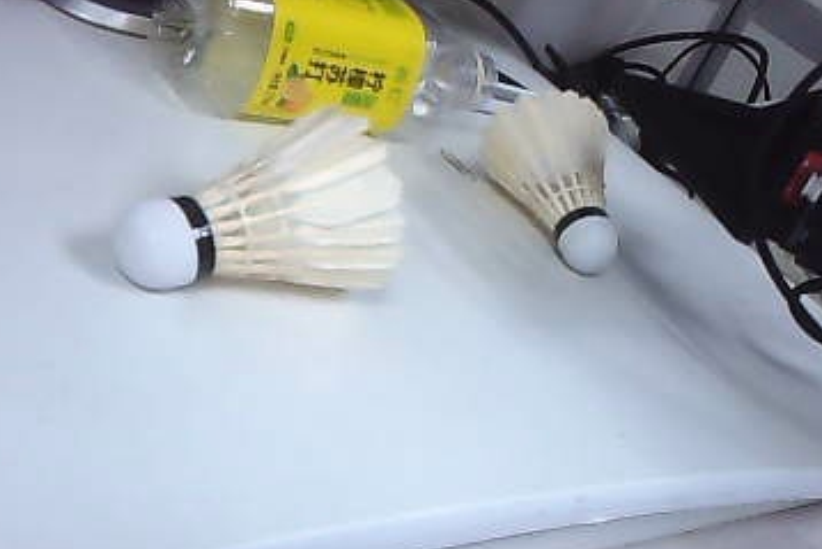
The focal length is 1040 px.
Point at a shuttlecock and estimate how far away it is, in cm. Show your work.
Location: (306, 214)
Edges: (161, 198), (398, 198)
Size in pixels = 398 - 161 = 237 px
Physical size ≈ 7.4 cm
Distance from the camera = focal length * physical size / size in pixels = 1040 * 7.4 / 237 = 32.5 cm
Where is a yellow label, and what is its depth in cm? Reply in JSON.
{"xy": [345, 47], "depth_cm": 45.1}
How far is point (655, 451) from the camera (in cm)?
38.2
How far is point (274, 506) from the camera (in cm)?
27.0
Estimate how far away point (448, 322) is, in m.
0.39
